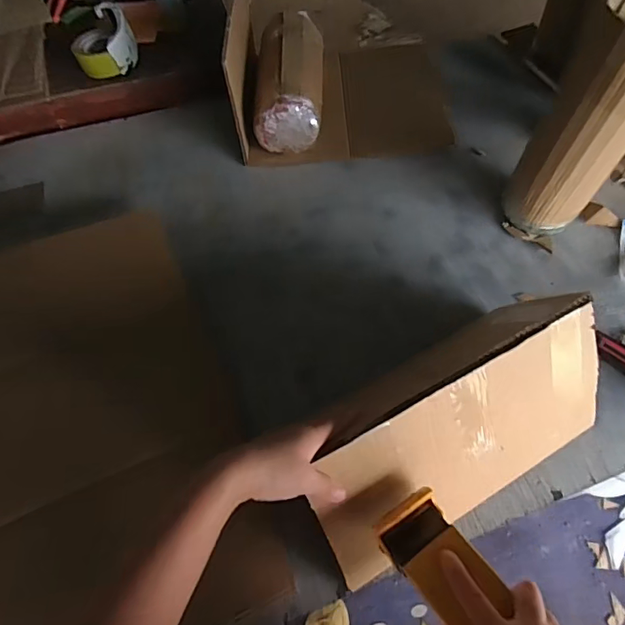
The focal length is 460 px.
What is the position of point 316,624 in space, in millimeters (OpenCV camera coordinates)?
(11, 710, 1072)

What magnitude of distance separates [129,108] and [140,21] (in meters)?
0.180

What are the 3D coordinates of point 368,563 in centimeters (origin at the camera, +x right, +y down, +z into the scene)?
(5.9, 26.2, 48.6)

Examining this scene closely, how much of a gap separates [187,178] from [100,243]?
0.198 metres

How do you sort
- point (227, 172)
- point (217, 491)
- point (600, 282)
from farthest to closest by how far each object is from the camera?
point (227, 172) > point (600, 282) > point (217, 491)

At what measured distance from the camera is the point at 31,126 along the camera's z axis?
0.919 m

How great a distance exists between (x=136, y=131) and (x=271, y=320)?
55.8cm

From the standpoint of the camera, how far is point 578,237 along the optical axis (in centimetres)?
71.2

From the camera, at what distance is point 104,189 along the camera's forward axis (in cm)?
86.3

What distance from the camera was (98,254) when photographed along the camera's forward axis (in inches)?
30.32

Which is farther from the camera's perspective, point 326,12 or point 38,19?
point 326,12

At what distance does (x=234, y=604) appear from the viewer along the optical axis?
0.498 m

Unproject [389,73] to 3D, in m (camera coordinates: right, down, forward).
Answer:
(0.162, -0.495, 0.944)

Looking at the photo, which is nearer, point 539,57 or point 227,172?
point 227,172

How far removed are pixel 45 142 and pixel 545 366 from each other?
968mm

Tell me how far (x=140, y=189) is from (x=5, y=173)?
0.257 m

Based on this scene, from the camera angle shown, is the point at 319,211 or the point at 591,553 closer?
the point at 319,211

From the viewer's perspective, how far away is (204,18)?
1.084 meters

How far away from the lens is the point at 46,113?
35.92 inches

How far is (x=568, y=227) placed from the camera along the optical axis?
2.359 feet

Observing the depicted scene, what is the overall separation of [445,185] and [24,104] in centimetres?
78.3

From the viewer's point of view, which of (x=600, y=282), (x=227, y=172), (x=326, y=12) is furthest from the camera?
(x=326, y=12)

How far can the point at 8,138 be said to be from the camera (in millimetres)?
916
